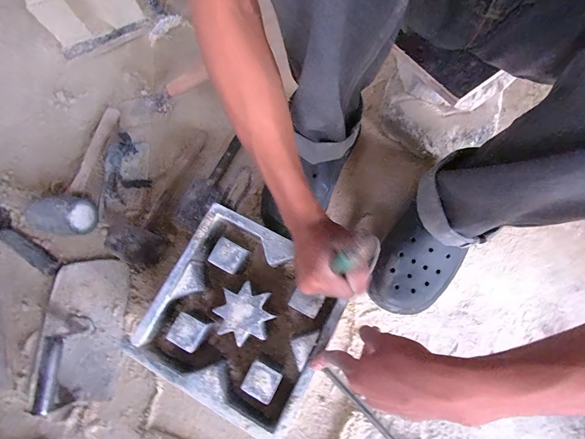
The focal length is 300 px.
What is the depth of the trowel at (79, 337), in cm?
48.8
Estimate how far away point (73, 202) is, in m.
0.562
